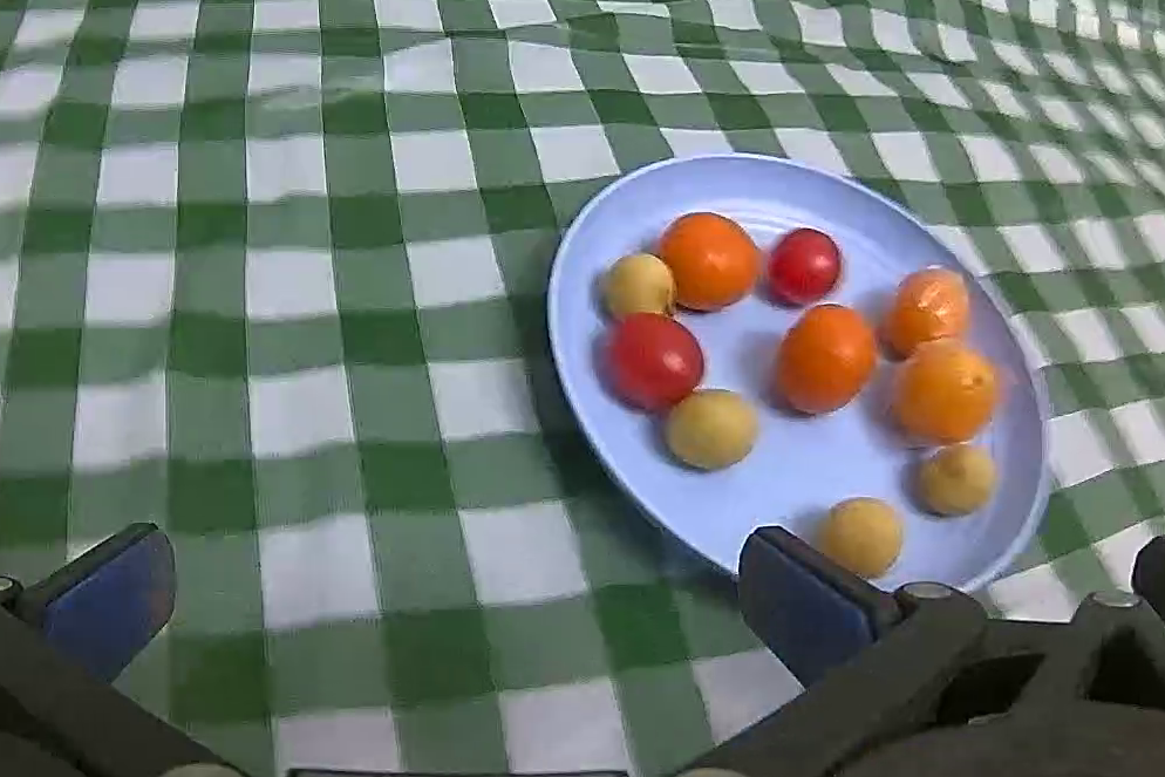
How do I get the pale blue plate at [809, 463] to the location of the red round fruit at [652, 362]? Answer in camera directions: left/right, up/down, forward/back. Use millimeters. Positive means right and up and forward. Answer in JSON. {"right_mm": -58, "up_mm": 36, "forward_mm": -5}
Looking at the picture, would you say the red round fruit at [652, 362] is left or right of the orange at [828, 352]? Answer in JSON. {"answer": "left"}
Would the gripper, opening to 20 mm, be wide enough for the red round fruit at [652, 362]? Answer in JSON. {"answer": false}
